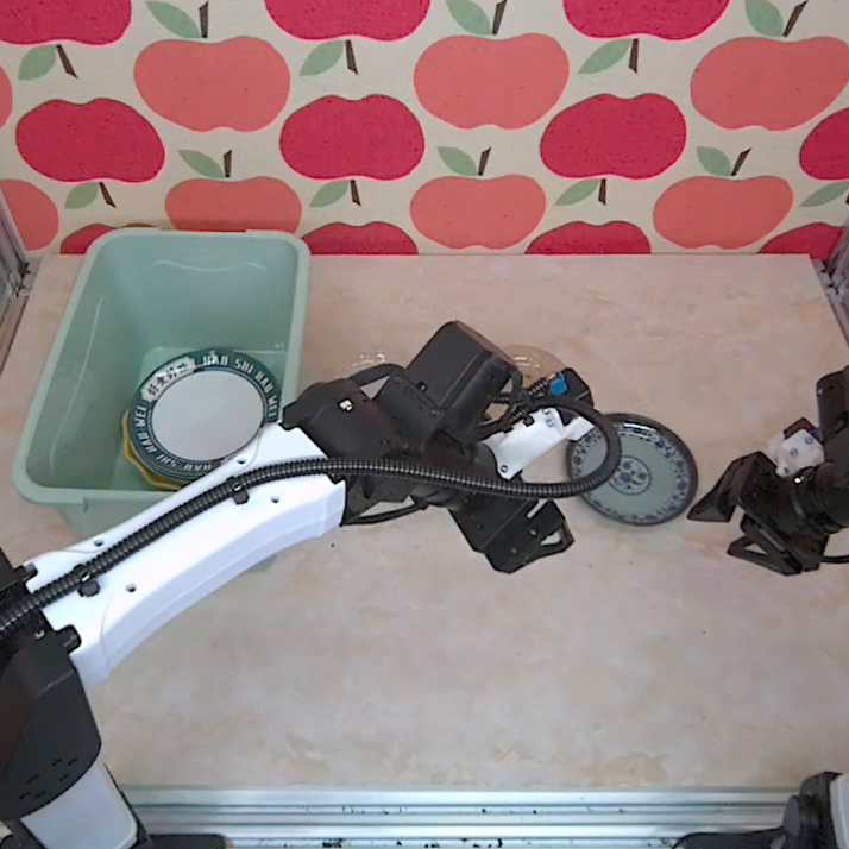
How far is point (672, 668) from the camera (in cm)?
88.3
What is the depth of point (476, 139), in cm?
112.4
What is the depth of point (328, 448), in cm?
53.3
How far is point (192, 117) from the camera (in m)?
1.096
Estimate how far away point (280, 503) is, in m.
0.504
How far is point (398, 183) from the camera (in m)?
1.170
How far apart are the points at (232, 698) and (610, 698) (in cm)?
37.4
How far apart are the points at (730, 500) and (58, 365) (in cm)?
66.1
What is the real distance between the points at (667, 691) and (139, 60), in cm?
90.6
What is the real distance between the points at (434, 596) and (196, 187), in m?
0.619
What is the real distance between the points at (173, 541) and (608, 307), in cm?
84.7
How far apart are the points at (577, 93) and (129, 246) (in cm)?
57.4
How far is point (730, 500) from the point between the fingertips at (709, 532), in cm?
10.2
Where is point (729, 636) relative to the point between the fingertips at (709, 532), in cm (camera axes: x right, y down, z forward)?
2.7, 11.2, 1.6
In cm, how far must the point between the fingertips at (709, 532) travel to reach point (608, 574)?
12.4
